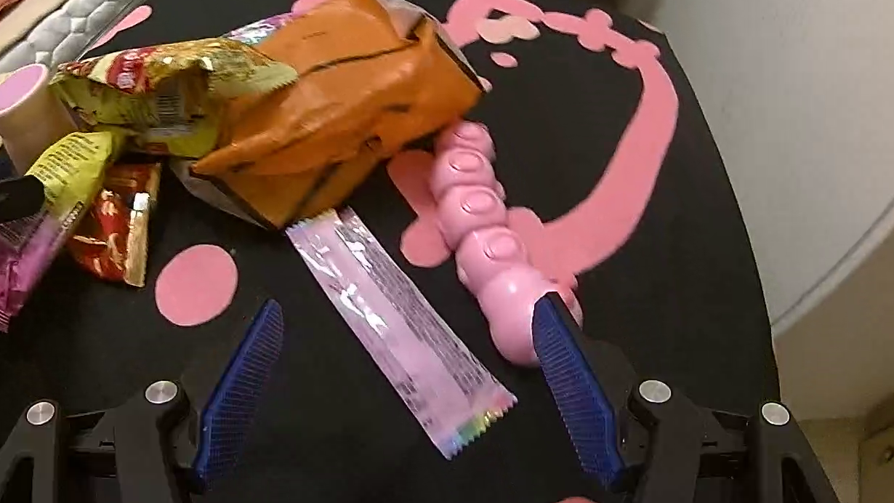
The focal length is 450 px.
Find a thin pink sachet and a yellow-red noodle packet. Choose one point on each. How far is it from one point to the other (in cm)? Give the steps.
Thin pink sachet: pixel (398, 326), depth: about 17.3 cm
Yellow-red noodle packet: pixel (166, 100), depth: about 18.5 cm
Gap across the image: about 14.4 cm
Depth gap = 18.5 - 17.3 = 1.2 cm
Straight-line distance = sqrt(gap across the image^2 + depth gap^2) = sqrt(14.4^2 + 1.2^2) = 14.4 cm
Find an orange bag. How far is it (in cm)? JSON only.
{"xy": [333, 115], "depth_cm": 19.0}
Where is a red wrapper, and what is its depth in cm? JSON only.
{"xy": [115, 231], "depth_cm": 18.6}
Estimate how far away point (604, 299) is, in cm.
20.0
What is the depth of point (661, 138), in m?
0.282
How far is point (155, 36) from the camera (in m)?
0.334
